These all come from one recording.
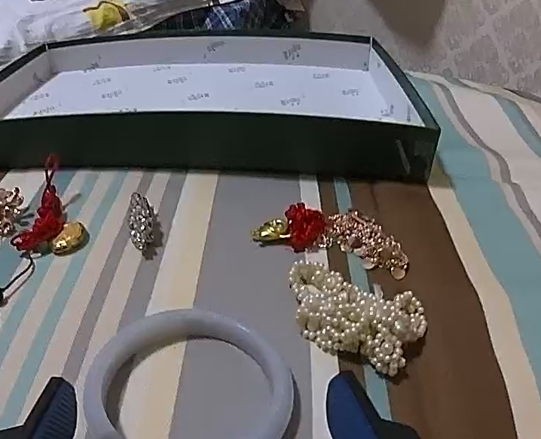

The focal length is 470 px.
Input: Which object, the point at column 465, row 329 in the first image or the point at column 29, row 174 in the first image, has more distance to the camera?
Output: The point at column 29, row 174 in the first image.
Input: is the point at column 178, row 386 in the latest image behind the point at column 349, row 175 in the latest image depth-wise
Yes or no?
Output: No.
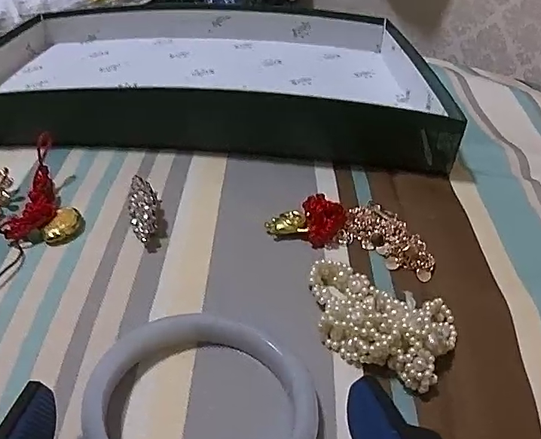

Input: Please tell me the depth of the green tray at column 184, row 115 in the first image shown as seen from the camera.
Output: ~0.242 metres.
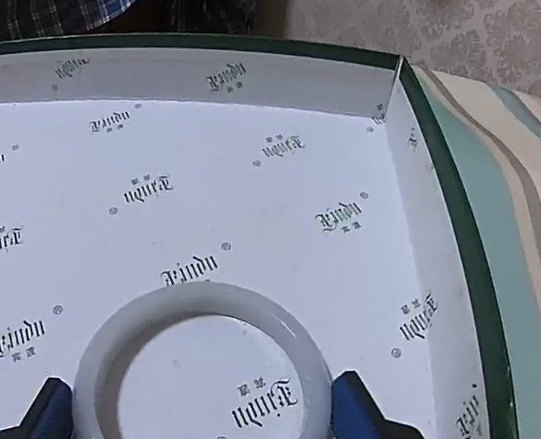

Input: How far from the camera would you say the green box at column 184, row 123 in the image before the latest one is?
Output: ~0.231 metres.
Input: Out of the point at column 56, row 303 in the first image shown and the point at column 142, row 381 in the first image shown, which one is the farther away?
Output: The point at column 56, row 303 in the first image shown.
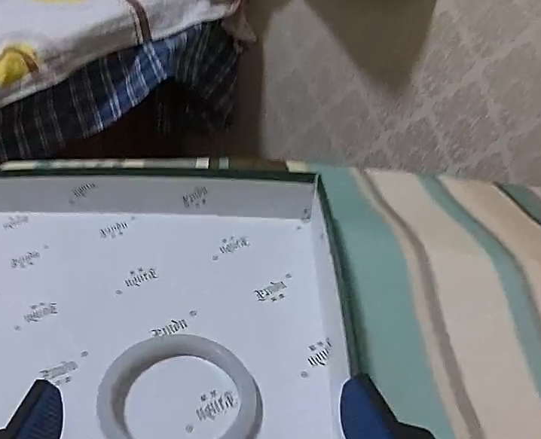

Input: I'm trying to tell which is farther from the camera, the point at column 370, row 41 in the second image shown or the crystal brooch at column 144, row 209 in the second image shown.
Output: The point at column 370, row 41 in the second image shown.
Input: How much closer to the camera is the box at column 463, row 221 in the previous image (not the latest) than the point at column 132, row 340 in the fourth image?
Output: 0.080 metres.
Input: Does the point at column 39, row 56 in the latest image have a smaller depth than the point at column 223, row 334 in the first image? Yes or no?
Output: No.
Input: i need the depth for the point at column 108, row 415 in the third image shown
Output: ~0.111 metres.
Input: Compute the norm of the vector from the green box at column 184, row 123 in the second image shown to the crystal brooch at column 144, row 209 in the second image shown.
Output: ~0.060 metres.
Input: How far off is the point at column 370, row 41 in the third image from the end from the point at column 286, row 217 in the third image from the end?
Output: ~0.272 metres.
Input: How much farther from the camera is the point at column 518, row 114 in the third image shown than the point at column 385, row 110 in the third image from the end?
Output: 0.061 metres.
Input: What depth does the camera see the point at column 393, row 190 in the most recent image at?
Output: ~0.384 metres.
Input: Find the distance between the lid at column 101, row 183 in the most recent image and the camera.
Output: ~0.279 metres.
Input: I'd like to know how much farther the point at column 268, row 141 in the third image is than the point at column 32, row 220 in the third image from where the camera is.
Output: ~0.038 metres.
